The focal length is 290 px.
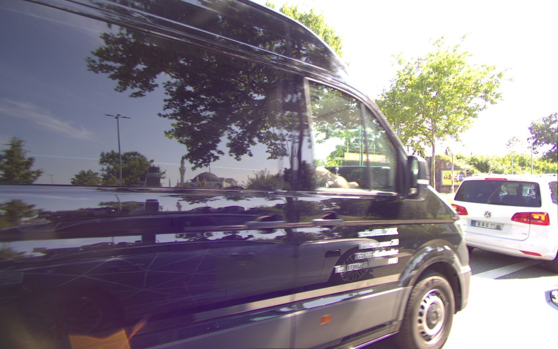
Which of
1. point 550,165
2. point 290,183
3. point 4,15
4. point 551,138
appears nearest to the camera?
point 4,15

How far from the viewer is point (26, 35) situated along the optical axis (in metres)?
1.17

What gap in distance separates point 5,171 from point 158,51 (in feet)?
2.56

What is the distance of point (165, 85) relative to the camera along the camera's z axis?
1391mm

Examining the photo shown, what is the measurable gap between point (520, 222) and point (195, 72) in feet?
18.7

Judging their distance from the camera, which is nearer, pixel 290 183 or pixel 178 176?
pixel 178 176

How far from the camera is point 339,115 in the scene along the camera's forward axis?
2.55 metres

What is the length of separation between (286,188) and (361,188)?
631 millimetres

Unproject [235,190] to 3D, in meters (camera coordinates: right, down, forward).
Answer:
(-0.25, 0.07, 1.52)

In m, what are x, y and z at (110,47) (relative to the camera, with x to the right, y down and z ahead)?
(-0.75, -0.55, 1.26)

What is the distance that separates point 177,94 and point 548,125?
295 feet

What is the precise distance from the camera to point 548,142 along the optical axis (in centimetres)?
6243

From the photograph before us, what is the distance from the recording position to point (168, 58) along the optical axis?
54.9 inches

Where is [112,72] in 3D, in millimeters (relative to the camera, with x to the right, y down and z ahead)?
(-698, -417, 1189)

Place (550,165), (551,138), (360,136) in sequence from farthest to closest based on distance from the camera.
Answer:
(550,165), (551,138), (360,136)

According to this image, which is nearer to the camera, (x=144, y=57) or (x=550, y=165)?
(x=144, y=57)

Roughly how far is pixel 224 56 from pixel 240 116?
173 centimetres

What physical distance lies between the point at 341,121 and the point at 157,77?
1.76 metres

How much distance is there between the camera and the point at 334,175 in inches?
80.5

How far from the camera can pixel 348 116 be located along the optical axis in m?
2.51

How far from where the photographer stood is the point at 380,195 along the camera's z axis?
7.38 feet

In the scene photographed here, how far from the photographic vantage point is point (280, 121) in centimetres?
163
